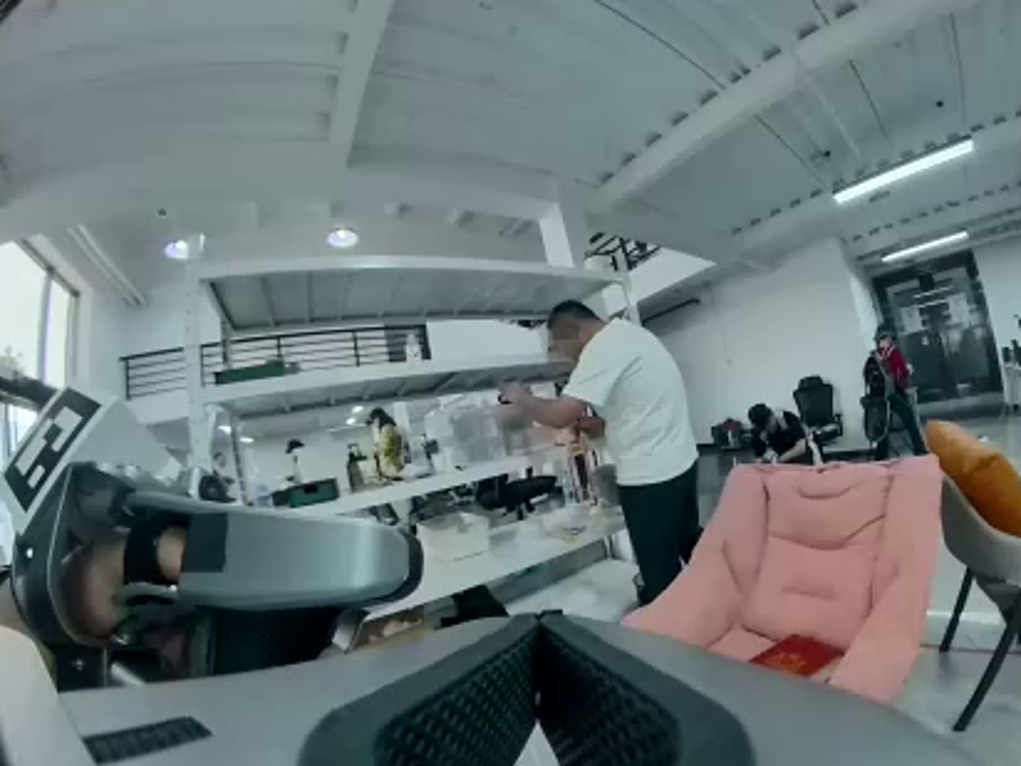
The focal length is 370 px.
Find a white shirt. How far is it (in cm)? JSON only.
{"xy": [628, 375], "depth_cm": 136.9}
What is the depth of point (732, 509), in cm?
108.7
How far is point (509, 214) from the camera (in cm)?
242.1
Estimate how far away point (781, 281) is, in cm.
451.2
